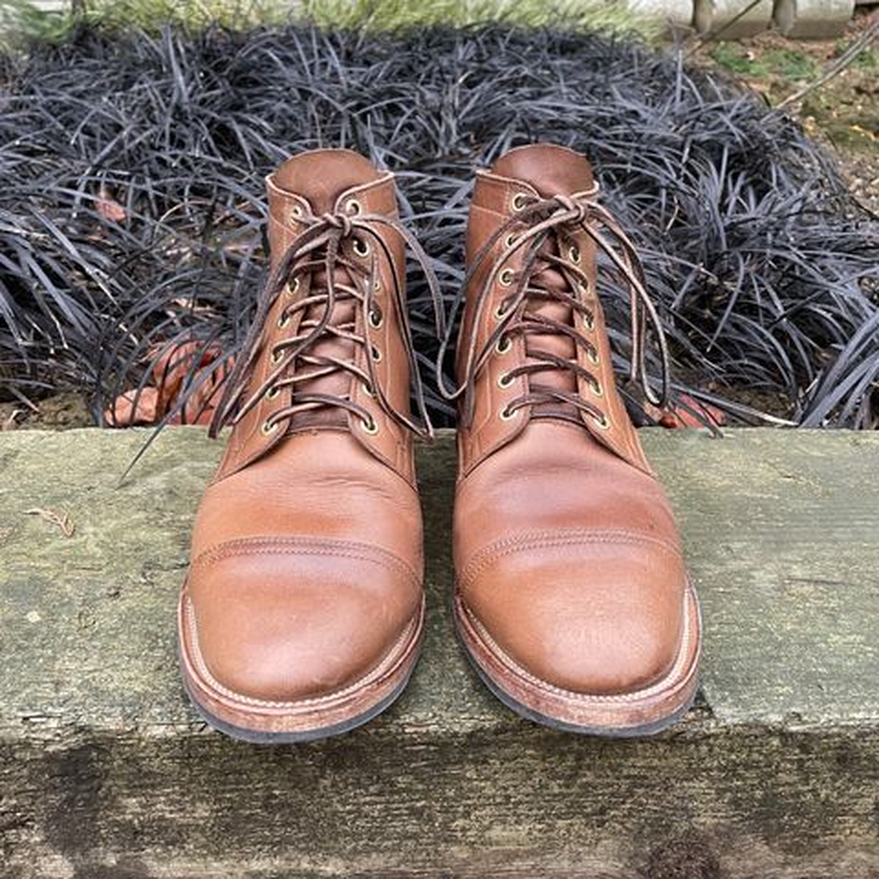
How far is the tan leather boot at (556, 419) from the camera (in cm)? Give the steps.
Edges: (508, 151), (649, 735)
Real span ≈ 28.5 cm
Span in pixels = sqrt((649 - 508)^2 + (735 - 151)^2) = 601 px
Focal length ≈ 920 px
Depth = focal length * real span / span in pixels = 920 * 28.5 / 601 = 43.6 cm
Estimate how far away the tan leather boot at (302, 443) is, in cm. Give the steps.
Edges: (302, 153), (302, 740)
Real span ≈ 27.7 cm
Span in pixels = 740 - 153 = 587 px
Depth = focal length * real span / span in pixels = 920 * 27.7 / 587 = 43.4 cm
